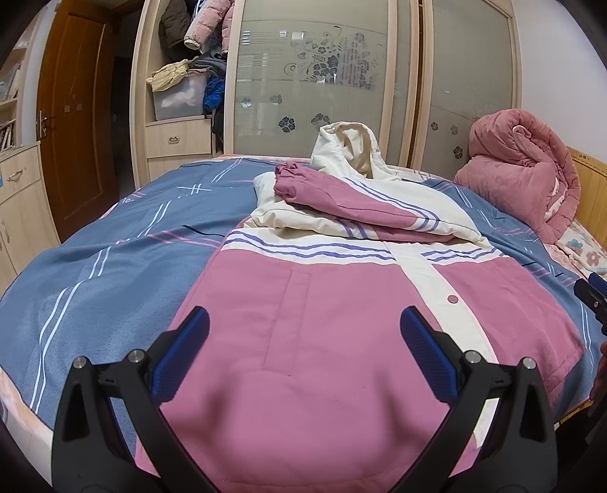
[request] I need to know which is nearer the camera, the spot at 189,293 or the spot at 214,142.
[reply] The spot at 189,293 is in front.
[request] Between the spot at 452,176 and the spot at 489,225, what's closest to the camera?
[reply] Looks like the spot at 489,225.
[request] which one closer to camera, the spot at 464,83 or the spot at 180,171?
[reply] The spot at 180,171 is closest.
